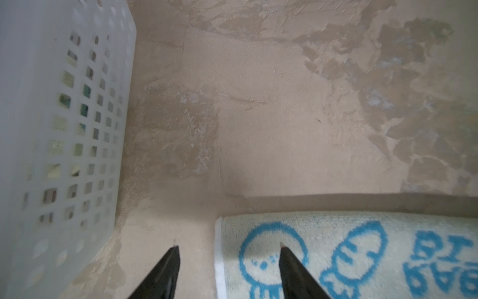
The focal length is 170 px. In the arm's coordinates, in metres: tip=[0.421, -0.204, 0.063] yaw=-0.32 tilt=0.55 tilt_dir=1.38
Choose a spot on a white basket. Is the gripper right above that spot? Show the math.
White basket: pixel (67, 45)
Going straight down, the gripper lands at: (232, 214)
Gap right in the image ~ -0.074 m
Gap up in the image ~ 0.093 m
Image right, in the arm's axes = (cos(yaw), sin(yaw)) = (cos(-0.32), sin(-0.32)) = (0.949, -0.315)
Image up, in the arm's axes = (-sin(yaw), cos(yaw)) = (0.315, 0.949)
Move = gap right * image right + gap up * image up = -0.074 * (0.949, -0.315) + 0.093 * (0.315, 0.949) = (-0.041, 0.112) m
New position = tip + move = (0.421, -0.204) + (-0.041, 0.112) = (0.380, -0.092) m
Length of the move = sqrt((-0.041)**2 + 0.112**2) = 0.119 m
Lined up (within 0.02 m)? 0.119 >= 0.02, so no
